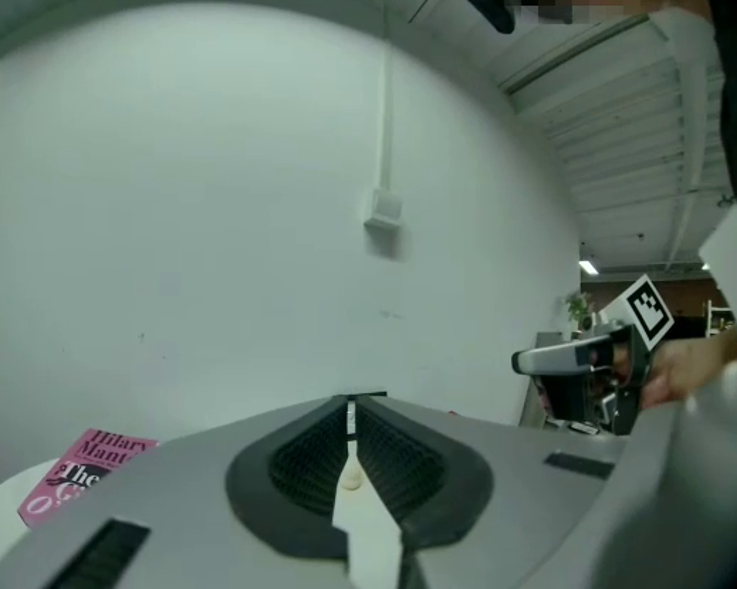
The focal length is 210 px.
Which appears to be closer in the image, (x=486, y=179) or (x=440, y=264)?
(x=440, y=264)

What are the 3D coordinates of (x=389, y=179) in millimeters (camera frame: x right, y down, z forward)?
(65, -325, 567)

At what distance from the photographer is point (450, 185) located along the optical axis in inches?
26.91

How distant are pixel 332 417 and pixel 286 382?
412 millimetres

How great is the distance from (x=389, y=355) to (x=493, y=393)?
1.959ft

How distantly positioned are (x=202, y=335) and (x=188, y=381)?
4.27 inches

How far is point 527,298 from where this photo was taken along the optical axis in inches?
36.80

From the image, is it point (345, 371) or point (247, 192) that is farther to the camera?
point (345, 371)

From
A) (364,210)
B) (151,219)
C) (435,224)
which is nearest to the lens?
(151,219)

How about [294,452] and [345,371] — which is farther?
[345,371]

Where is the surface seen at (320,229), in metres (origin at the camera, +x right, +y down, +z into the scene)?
(-0.111, -0.154, 0.480)

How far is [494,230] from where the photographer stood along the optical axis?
80.0 centimetres

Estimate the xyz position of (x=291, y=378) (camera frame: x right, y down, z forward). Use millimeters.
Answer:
(-172, 193, 450)

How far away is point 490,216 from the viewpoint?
79.0 cm

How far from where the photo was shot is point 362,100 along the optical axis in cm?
53.2

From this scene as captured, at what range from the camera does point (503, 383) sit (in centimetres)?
85.1

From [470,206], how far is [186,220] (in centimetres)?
86.5

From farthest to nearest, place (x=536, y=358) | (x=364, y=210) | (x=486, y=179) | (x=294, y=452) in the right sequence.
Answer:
1. (x=486, y=179)
2. (x=364, y=210)
3. (x=536, y=358)
4. (x=294, y=452)

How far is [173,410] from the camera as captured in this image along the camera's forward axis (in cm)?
32.3

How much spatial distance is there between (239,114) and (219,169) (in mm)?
171

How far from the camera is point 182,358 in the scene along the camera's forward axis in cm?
34.1

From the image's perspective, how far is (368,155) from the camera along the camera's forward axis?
0.538 m

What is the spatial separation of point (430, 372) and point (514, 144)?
1.319m
